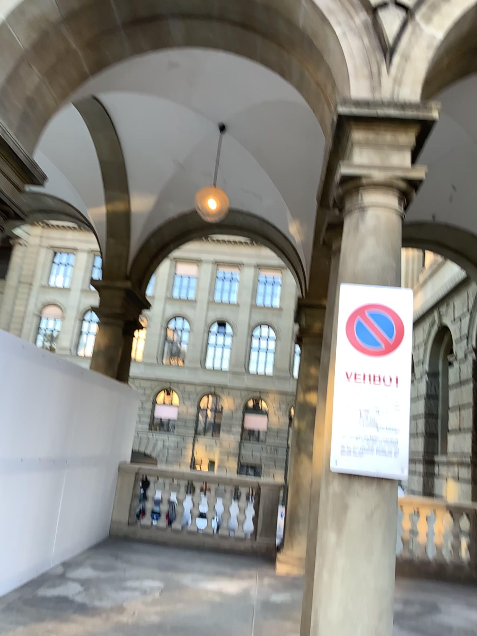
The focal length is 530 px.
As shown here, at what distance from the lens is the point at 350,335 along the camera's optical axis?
2.93 m

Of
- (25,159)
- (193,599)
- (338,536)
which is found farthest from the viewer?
(193,599)

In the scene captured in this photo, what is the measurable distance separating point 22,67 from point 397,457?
3.77 m

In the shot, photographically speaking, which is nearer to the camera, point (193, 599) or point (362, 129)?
point (362, 129)

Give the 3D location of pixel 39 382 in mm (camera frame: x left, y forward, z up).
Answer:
(1771, 4738, -639)

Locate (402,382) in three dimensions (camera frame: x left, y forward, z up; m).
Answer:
(-0.89, 2.85, -0.38)

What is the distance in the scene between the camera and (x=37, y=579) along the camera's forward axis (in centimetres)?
483

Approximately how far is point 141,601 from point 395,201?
159 inches

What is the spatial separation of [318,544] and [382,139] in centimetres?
237

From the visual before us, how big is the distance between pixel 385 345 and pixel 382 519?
2.93 ft

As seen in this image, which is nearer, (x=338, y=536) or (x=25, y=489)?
(x=338, y=536)

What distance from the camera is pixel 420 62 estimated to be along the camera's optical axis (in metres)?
3.39

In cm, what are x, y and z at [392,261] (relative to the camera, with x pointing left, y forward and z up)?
(-91, 312, 30)

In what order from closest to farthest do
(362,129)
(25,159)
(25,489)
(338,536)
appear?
(338,536) → (362,129) → (25,159) → (25,489)

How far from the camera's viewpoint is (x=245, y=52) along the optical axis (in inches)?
173

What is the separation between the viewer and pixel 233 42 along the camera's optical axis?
429 cm

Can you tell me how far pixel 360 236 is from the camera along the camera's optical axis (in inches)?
124

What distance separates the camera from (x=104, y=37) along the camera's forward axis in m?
4.42

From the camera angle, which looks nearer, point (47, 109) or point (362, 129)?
point (362, 129)

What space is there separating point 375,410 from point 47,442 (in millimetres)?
3355

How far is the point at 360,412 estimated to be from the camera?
2812mm

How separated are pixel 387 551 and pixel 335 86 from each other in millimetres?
3005

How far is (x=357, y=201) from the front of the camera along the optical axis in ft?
10.6
